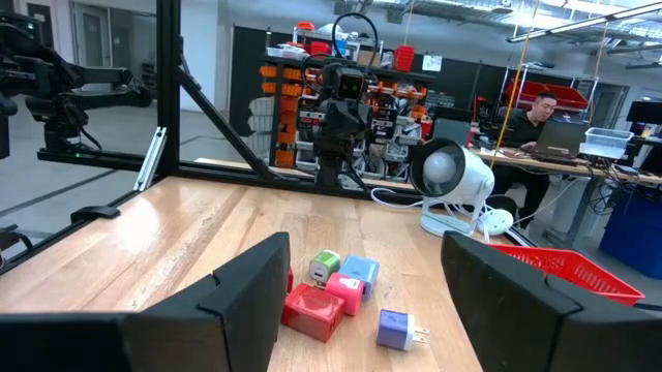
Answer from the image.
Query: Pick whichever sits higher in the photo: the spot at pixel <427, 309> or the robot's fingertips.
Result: the robot's fingertips
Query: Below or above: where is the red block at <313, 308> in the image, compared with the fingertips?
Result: below
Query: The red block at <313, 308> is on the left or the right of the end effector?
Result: left
